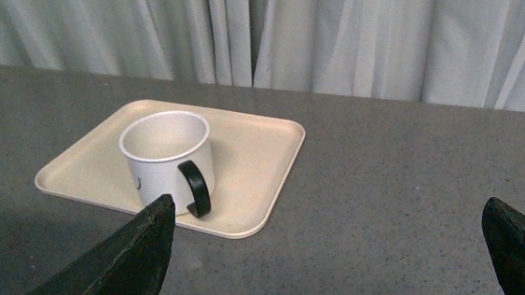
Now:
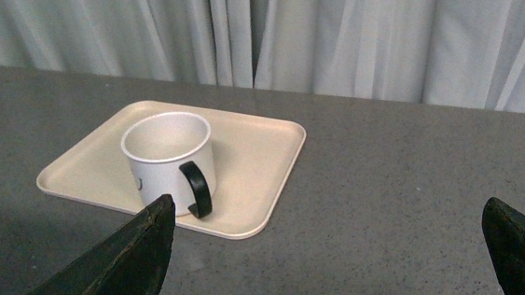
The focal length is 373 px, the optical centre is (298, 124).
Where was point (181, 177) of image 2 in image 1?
[179, 176]
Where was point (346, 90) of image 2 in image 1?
[345, 88]
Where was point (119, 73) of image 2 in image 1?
[118, 72]
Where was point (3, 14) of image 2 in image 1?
[1, 13]
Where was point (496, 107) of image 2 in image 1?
[495, 106]
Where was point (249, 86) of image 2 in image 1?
[248, 85]
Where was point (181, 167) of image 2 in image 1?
[179, 166]
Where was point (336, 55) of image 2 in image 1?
[335, 54]
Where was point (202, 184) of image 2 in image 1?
[201, 183]
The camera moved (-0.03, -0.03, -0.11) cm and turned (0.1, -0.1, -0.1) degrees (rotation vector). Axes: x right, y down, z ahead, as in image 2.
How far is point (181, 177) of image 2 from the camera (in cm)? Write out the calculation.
In image 1: (179, 176)
Lens distortion: small
Corrected for the turn = (179, 176) rotated by (-0.1, 0.1, 0.1) degrees = (180, 176)
Parallax in x = 180 - 181 = -1 px, too small to triangulate
Depth: about 38.6 cm
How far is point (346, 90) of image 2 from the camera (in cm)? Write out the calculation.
In image 1: (345, 88)
Lens distortion: small
Corrected for the turn = (345, 88) rotated by (-0.1, 0.1, 0.1) degrees = (346, 89)
Parallax in y = 89 - 90 = -1 px, too small to triangulate
Depth: about 65.1 cm
